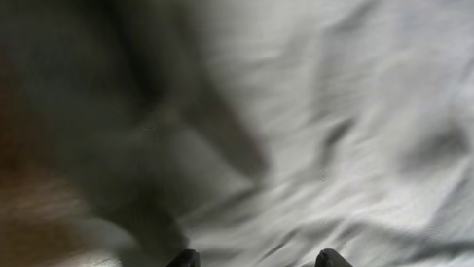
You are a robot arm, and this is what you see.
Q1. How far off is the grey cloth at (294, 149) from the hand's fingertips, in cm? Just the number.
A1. 5.4

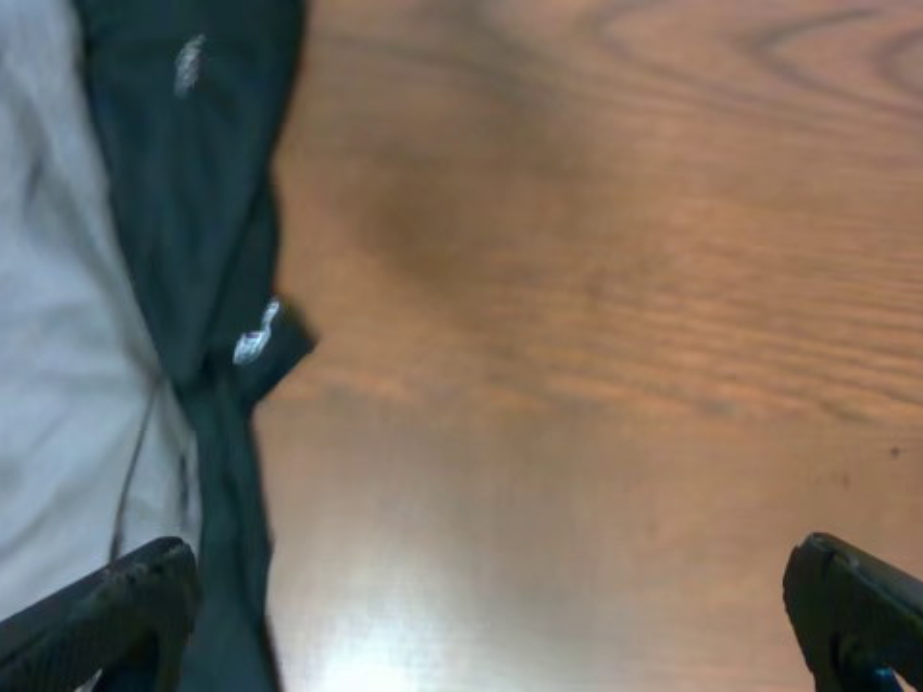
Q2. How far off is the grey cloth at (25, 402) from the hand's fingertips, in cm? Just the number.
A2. 31.6

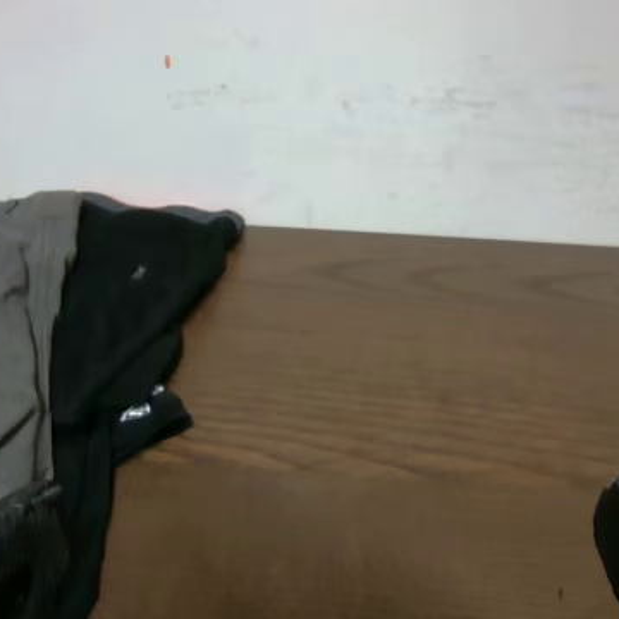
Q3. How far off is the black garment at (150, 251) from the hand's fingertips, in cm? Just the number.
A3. 43.5

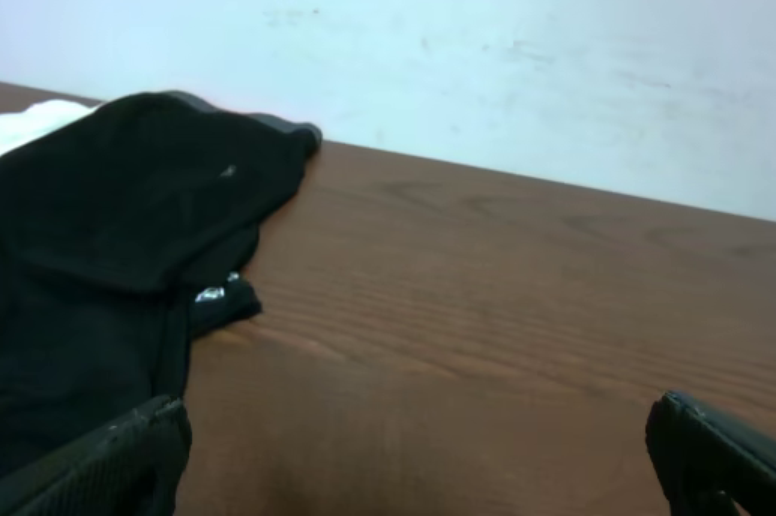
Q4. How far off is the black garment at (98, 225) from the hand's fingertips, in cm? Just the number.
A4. 33.8

